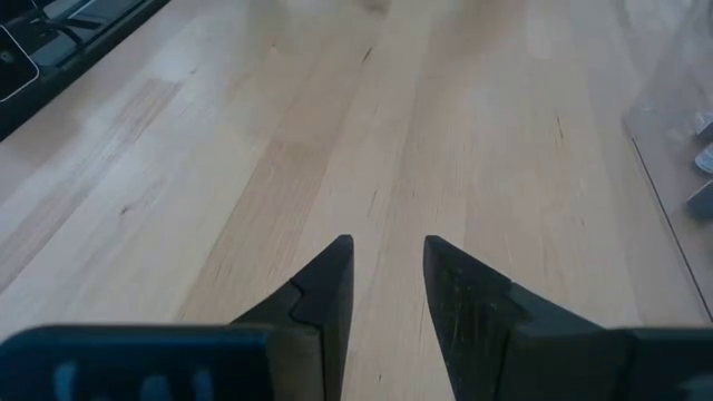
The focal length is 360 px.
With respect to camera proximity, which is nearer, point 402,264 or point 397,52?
point 402,264

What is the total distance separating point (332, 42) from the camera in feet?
1.123

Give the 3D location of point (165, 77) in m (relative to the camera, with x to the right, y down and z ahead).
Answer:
(-0.162, -0.105, 0.305)

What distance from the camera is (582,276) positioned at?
0.649ft

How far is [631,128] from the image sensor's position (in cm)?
27.3

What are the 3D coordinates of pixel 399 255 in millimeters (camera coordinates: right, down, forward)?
(25, 31, 205)

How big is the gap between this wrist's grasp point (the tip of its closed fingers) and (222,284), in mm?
120

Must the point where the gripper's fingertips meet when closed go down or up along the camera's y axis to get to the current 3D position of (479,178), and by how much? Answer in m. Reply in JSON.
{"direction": "up", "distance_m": 0.033}

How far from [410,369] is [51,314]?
7.14 inches

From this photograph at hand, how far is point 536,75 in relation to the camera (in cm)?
31.5

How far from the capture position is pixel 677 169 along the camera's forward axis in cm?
24.7

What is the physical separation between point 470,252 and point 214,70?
0.846 feet

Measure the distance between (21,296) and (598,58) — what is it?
46.2cm

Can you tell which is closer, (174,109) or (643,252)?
(643,252)

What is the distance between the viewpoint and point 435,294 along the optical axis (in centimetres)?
9.5

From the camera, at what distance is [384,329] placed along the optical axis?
0.590 feet

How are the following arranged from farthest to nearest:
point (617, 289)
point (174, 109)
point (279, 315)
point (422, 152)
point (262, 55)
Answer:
point (262, 55)
point (174, 109)
point (422, 152)
point (617, 289)
point (279, 315)

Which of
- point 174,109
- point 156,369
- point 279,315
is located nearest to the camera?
point 156,369

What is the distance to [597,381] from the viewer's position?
42 millimetres

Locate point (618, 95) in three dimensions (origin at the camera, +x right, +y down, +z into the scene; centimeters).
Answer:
(22.0, -8.8, 29.9)

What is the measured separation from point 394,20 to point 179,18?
0.220 metres

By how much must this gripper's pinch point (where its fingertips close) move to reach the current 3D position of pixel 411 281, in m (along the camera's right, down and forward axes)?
(0.020, 0.025, 0.086)

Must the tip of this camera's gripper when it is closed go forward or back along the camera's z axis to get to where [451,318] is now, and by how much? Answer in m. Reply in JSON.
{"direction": "back", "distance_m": 0.025}

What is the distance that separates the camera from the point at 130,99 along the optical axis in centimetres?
28.6

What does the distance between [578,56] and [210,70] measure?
336 millimetres

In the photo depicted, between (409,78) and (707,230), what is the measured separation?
8.92 inches

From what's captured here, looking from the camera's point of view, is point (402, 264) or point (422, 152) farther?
point (422, 152)
